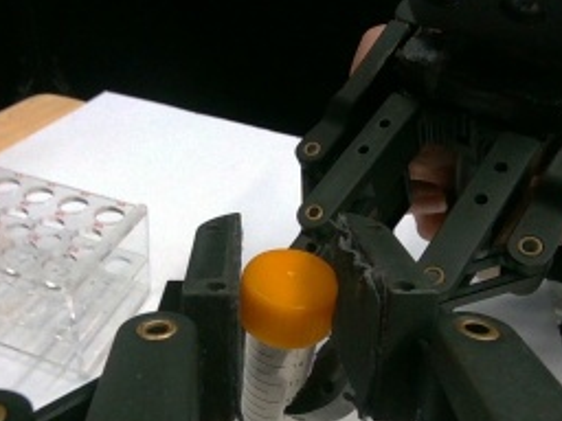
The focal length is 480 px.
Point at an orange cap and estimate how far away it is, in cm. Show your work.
Pixel: (286, 279)
Endpoints: (288, 251), (288, 347)
Span in the image = 347 - 251 = 96 px
True span ≈ 1.9 cm
Depth = focal length × true span / span in the image = 480 × 1.9 / 96 = 9.5 cm
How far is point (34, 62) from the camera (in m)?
1.376
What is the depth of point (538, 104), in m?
0.120
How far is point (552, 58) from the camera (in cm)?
12.1
